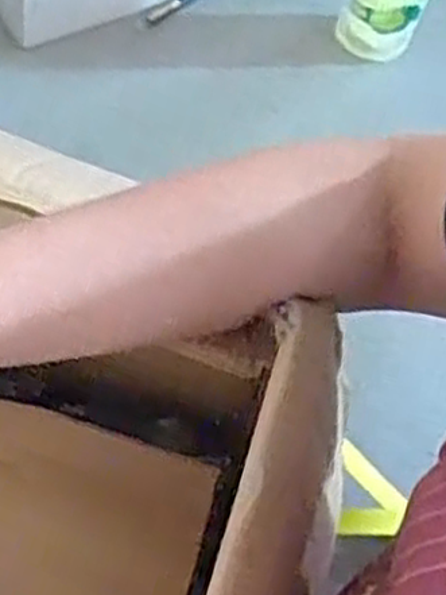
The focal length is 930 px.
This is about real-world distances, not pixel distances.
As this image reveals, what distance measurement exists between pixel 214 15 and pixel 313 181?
1.387ft

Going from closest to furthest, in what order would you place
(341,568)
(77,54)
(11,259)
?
(11,259) → (341,568) → (77,54)

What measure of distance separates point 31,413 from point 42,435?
0.039 feet

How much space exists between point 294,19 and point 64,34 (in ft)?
0.669

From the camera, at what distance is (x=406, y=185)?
1.223 ft

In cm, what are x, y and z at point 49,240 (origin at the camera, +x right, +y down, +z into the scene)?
(-6.5, -2.1, 34.5)

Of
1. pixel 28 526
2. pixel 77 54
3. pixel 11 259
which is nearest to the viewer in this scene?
pixel 11 259

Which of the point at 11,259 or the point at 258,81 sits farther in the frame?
the point at 258,81

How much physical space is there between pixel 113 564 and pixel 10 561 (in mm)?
46

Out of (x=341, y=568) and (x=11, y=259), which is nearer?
(x=11, y=259)

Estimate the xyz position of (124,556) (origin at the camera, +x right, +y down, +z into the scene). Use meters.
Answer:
(-0.045, 0.116, 0.430)

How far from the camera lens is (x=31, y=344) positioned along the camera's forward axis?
1.110 ft

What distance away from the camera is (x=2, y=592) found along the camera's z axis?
415 millimetres

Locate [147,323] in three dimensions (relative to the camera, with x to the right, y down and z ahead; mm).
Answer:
(-29, 10, 361)

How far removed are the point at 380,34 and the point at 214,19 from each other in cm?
13.4

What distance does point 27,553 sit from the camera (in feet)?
1.389

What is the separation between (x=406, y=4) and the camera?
2.289ft

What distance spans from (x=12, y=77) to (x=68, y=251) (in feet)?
1.309

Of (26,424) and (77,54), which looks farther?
(77,54)

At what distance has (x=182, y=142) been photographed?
73.2cm

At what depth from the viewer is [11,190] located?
0.405m

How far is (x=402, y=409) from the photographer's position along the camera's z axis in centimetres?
70.4

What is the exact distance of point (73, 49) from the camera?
70.5 cm
